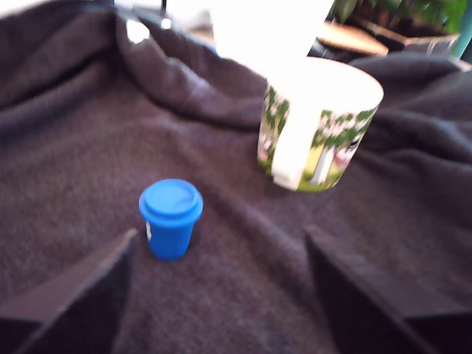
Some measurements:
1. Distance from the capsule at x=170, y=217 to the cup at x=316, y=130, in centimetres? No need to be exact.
12
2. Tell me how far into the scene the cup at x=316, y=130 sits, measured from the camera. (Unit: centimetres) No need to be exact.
26
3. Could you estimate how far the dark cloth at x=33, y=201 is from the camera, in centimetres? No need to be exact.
25
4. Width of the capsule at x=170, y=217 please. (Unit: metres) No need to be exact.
0.03
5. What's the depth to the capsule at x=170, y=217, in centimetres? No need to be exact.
20
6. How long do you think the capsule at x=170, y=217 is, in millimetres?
45
